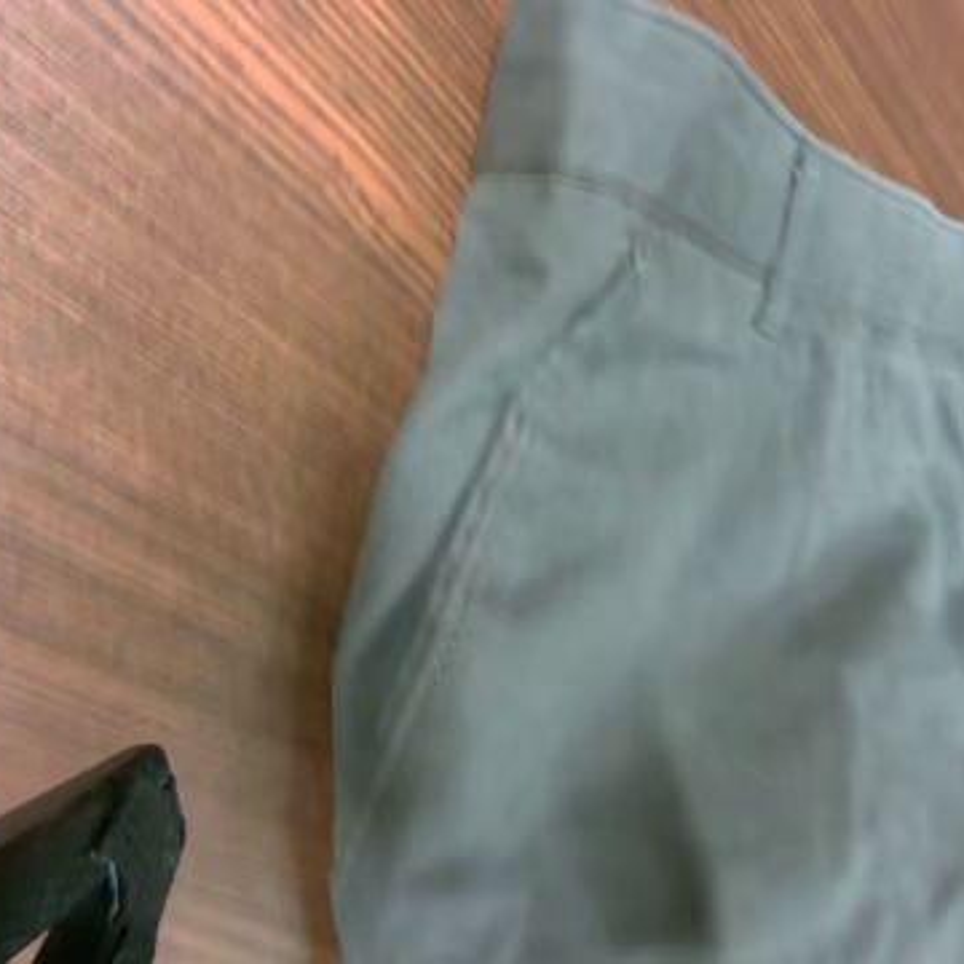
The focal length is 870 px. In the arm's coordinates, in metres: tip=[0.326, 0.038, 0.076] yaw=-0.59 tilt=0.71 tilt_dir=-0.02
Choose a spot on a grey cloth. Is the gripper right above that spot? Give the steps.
Grey cloth: pixel (834, 534)
Where the gripper would land: (321, 617)
Offset right in the picture: about 0.149 m
Offset up in the picture: about 0.005 m
Picture right, in the arm's axes = (cos(yaw), sin(yaw)) = (cos(-0.59), sin(-0.59)) = (0.831, -0.556)
Picture up, in the arm's axes = (-sin(yaw), cos(yaw)) = (0.556, 0.831)
Move = offset right * picture right + offset up * picture up = 0.149 * (0.831, -0.556) + 0.005 * (0.556, 0.831) = (0.127, -0.079) m
New position = tip + move = (0.326, 0.038) + (0.127, -0.079) = (0.453, -0.041) m
Distance to move = sqrt(0.127^2 + (-0.079)^2) = 0.150 m
Lined up (within 0.02 m)? 0.150 >= 0.02, so no
